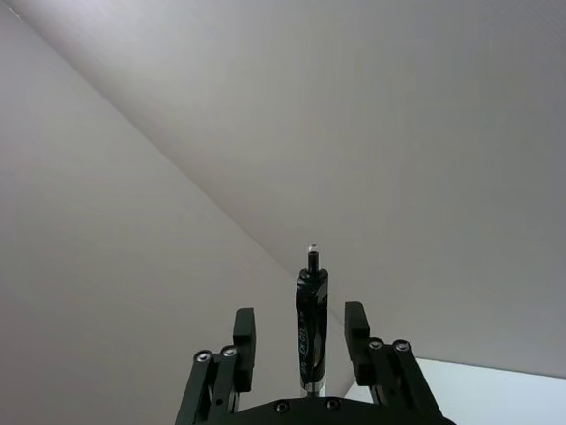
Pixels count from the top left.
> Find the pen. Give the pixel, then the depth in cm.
310,329, 15.9 cm
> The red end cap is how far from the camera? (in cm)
This photo doesn't show any red end cap.
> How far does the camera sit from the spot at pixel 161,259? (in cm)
About 76.3 cm
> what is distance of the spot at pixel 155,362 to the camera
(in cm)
About 70.9 cm
